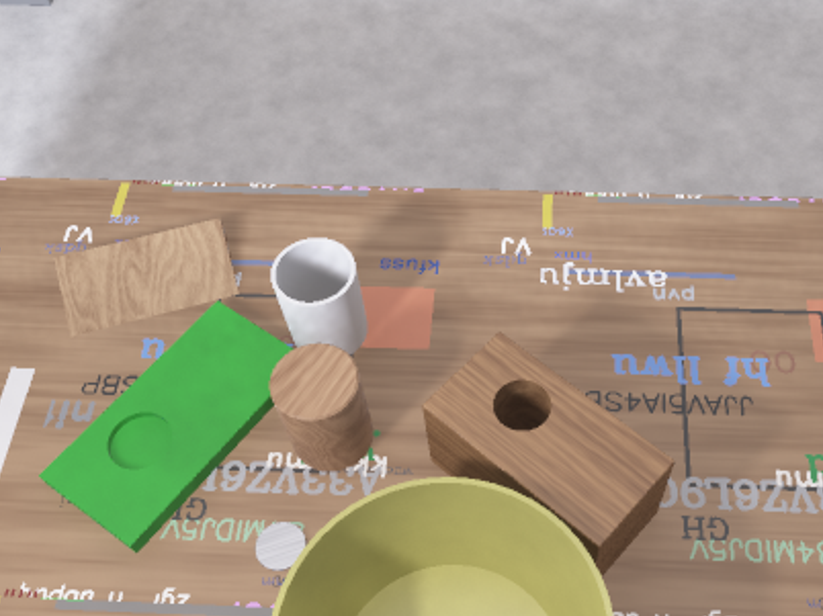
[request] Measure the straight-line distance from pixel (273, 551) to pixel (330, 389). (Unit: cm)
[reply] 9.1 cm
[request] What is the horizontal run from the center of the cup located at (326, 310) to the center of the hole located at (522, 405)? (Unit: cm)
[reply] 13.9 cm
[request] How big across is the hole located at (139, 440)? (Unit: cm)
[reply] 3.4 cm
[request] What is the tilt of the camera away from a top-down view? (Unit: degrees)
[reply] 35°
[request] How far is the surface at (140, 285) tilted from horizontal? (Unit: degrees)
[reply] 16°
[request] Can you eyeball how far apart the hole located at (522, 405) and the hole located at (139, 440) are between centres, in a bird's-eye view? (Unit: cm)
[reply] 20.4 cm
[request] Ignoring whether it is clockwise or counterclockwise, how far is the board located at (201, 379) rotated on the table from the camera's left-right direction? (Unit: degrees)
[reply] 52°
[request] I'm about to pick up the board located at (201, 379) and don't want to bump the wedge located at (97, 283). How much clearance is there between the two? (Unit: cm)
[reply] 0.8 cm
